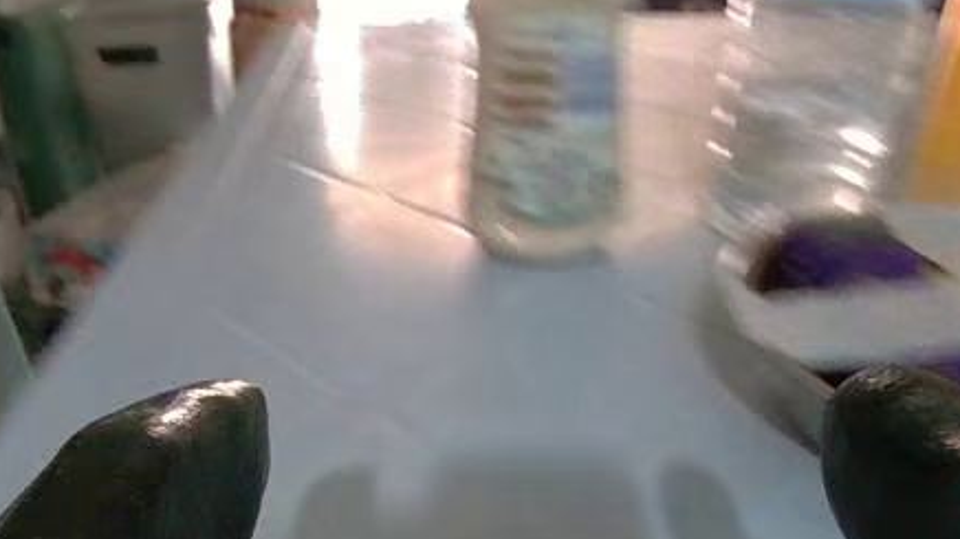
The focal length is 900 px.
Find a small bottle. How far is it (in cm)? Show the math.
Pixel: (549, 95)
Edge pixels: (477, 77), (622, 80)
Apparent size = sqrt((622 - 477)^2 + (80 - 77)^2) = 145 px
Actual size: about 4.9 cm
Depth = focal length * actual size / apparent size = 900 * 4.9 / 145 = 30.4 cm
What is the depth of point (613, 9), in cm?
28.4
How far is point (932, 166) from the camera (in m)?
0.366
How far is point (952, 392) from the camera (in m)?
0.088
